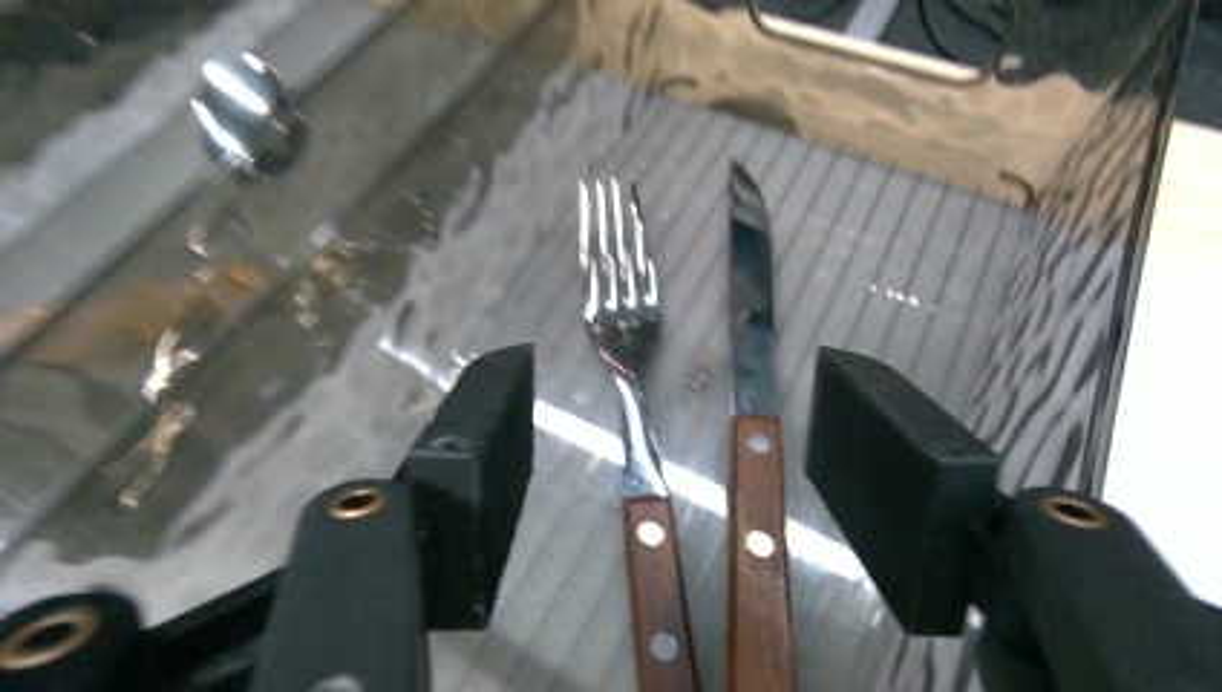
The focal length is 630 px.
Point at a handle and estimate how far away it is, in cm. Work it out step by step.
Pixel: (762, 624)
Opposite edges: (733, 553), (785, 553)
Apparent size = 785 - 733 = 52 px
Physical size ≈ 1.3 cm
Depth = focal length · physical size / apparent size = 630 · 1.3 / 52 = 15.8 cm
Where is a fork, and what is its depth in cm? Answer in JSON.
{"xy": [621, 312], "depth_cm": 20.6}
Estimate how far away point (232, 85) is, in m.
0.239
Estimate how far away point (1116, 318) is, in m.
0.118
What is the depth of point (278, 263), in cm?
17.3
